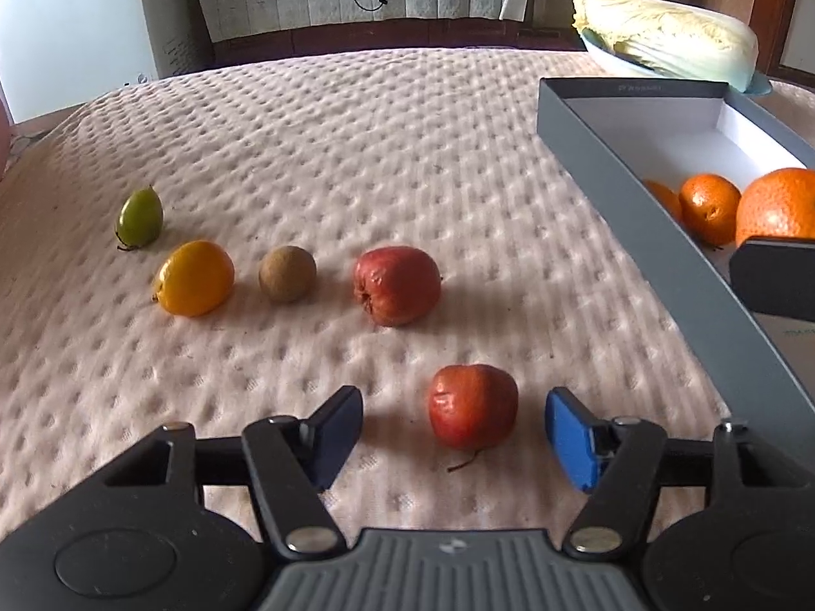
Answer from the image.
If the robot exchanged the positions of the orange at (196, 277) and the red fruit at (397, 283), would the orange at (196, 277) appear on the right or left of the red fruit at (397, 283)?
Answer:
Right
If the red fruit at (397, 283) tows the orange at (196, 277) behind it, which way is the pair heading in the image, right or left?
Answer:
Right
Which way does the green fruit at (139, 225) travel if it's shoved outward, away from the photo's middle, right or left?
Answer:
Left
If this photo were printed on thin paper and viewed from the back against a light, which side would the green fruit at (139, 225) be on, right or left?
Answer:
Right
